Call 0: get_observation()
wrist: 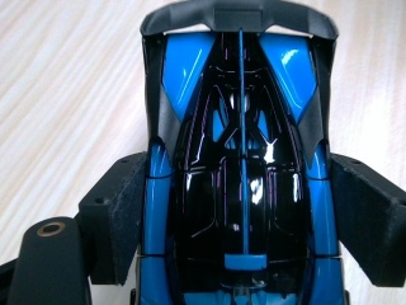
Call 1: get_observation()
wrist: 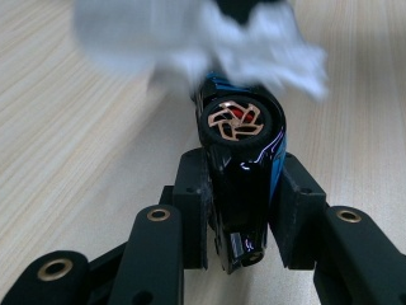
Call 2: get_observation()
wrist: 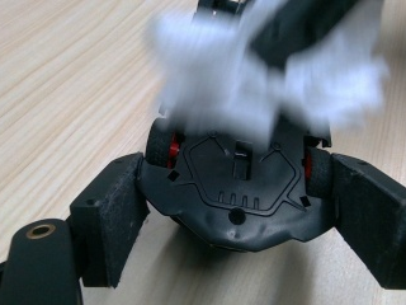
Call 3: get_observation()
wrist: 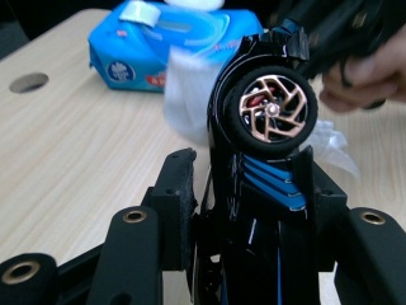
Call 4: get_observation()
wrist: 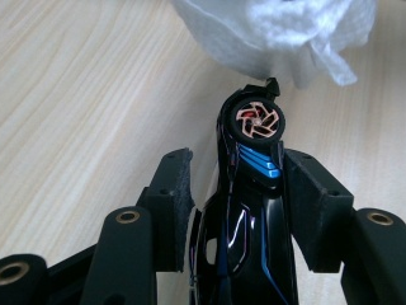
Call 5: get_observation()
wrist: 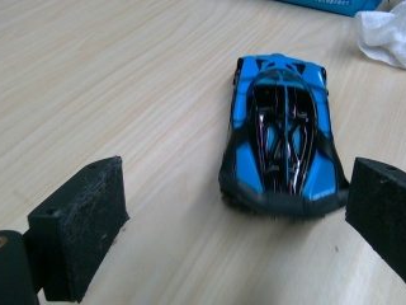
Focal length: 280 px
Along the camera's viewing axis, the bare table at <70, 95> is 9 inches out.
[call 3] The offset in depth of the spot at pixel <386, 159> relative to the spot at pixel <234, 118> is 7 inches.
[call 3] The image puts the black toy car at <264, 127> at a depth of 3 inches.
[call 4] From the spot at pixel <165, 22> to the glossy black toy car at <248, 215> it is 8 inches.
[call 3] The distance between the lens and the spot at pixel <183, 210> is 3 inches.
